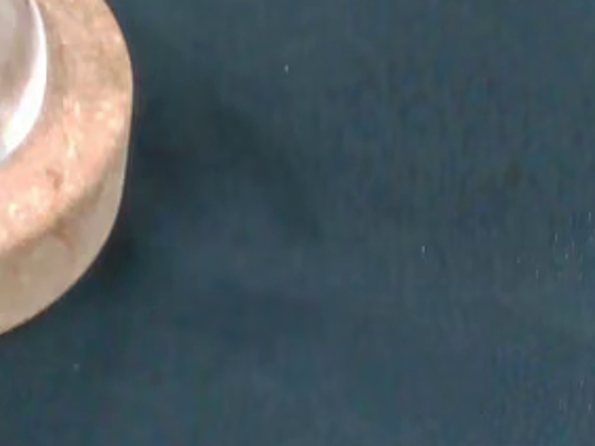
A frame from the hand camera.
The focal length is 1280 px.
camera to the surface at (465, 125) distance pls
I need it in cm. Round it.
27 centimetres
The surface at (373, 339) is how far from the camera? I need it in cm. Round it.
24 centimetres
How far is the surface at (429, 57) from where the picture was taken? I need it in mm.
280 millimetres
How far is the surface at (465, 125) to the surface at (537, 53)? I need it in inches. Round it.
1 inch
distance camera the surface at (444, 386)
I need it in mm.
238 millimetres
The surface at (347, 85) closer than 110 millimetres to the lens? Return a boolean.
false
